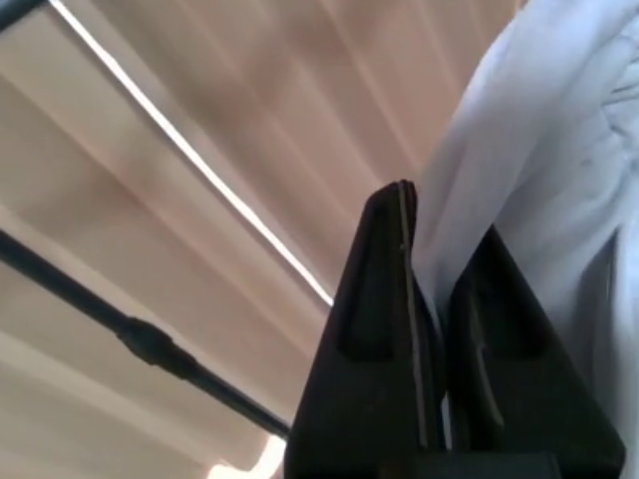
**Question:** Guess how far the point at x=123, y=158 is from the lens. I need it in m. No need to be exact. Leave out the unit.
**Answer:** 0.64

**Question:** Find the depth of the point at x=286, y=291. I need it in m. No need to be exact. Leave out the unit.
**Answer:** 0.89

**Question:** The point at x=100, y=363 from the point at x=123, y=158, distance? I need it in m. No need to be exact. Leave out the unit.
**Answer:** 0.38

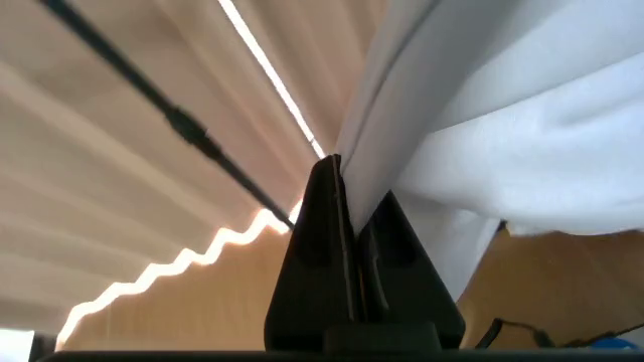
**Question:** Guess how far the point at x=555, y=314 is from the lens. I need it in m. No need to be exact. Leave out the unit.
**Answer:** 0.85

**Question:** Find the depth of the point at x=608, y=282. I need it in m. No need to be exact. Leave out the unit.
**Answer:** 0.84

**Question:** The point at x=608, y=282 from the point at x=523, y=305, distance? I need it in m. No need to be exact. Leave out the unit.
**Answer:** 0.21

